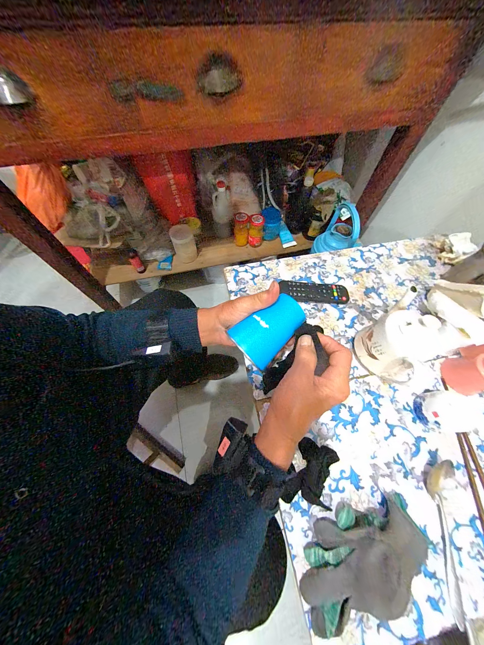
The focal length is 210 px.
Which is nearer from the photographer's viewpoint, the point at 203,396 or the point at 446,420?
the point at 446,420

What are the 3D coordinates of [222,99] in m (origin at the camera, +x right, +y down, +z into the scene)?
(-0.039, -0.433, 0.407)

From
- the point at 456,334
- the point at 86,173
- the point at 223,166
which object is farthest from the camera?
the point at 223,166

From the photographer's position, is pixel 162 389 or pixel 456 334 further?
pixel 162 389

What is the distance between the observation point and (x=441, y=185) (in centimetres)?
64.9

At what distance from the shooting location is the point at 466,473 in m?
0.32

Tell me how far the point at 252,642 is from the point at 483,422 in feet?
2.96

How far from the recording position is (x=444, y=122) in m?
0.59

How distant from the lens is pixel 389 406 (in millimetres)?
359

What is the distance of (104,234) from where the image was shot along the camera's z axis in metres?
0.71

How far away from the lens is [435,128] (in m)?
0.61

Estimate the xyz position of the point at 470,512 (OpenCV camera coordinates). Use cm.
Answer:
(32.6, 27.1, 29.8)

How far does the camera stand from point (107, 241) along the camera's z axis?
712 mm

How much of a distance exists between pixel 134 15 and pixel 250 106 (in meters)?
0.22

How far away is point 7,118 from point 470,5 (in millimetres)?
801

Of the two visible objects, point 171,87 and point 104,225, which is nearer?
point 171,87

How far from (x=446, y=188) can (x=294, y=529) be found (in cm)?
95.2

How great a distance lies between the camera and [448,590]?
26.5 cm

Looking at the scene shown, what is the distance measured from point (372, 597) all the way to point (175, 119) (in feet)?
2.57

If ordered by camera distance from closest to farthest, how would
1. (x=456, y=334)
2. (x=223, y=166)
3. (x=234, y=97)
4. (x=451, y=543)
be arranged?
(x=451, y=543) < (x=456, y=334) < (x=234, y=97) < (x=223, y=166)

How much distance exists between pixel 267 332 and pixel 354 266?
33.1cm

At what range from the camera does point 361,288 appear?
46.9cm

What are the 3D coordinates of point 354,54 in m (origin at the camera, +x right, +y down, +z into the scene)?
(0.208, -0.497, 0.387)
